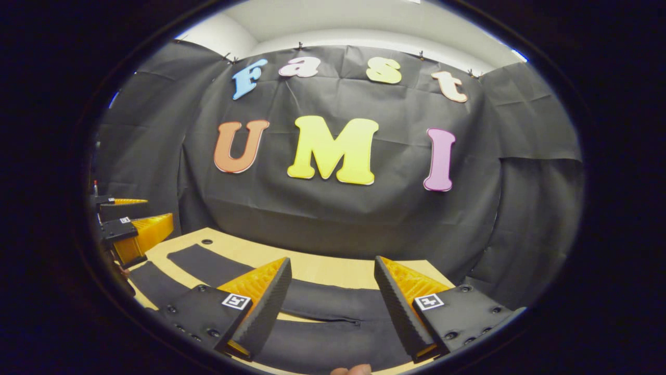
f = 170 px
### Tell me if the point at <221, 162> is beyond 28 centimetres from the camera. (yes/no)
Yes.

### Can you tell how far the point at <332, 269> is from the camera in cm? Digits only.
54.9

### At which pixel can you see the worktop, and how far away, in cm?
<333, 268>, 55.4 centimetres

